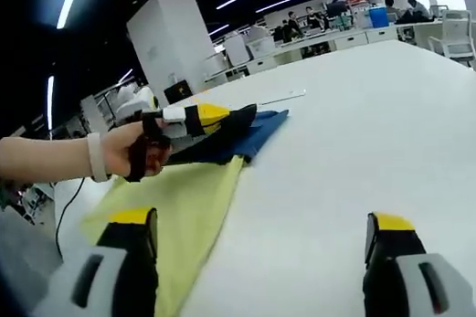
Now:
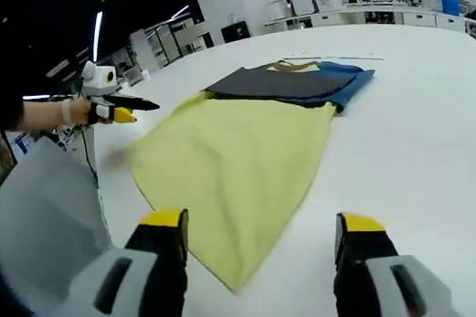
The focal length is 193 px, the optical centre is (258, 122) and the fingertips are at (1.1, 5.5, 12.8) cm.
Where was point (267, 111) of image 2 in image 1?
[185, 174]
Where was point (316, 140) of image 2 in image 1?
[223, 196]
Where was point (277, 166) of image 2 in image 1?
[188, 225]
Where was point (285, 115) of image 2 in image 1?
[199, 175]
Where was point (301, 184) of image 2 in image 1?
[208, 240]
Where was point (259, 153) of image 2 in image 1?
[176, 216]
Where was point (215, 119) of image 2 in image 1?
[145, 188]
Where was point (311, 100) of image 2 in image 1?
[222, 157]
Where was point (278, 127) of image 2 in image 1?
[192, 188]
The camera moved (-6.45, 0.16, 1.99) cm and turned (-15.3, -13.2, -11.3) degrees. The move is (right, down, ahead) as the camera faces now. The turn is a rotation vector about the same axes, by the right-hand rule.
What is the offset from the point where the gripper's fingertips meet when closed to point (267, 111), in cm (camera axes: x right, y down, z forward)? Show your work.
Same point in image 1: (185, 174)
Lens distortion: too large to triangulate
Depth by eye ≈ 29.6 cm
Right of the camera = (x − centre x) × depth ÷ focal length = (267 − 258) × 29.6 ÷ 193 = 1.4 cm
Down from the camera = (y − centre y) × depth ÷ focal length = (111 − 122) × 29.6 ÷ 193 = -1.7 cm
Offset = (right, down, depth) − fingertips = (1.4, -1.7, 29.6) − (1.1, 5.5, 12.8) = (0.3, -7.2, 16.8) cm
Would closing now pinch that exact spot? no
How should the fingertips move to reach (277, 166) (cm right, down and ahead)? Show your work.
Same point in image 1: (188, 225)
Lens distortion: too large to triangulate
Depth by eye ≈ 19.5 cm
Right of the camera ≈ 1.9 cm
Down from the camera ≈ 4.6 cm
Offset = (right, down, depth) − fingertips = (1.9, 4.6, 19.5) − (1.1, 5.5, 12.8) = (0.8, -0.9, 6.7) cm
Would closing now pinch that exact spot? no
